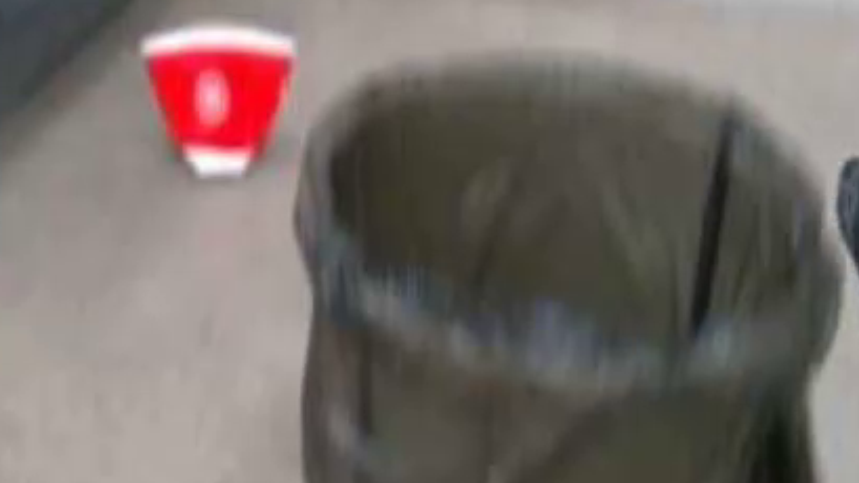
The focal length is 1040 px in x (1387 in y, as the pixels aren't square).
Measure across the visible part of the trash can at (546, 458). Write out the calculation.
Real size ≈ 23.1 cm
Edge pixels: (303, 458), (815, 458)
Size in the image = 815 - 303 = 512 px
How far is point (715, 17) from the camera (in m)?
1.41
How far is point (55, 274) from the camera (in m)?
0.89
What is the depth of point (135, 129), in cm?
110.2
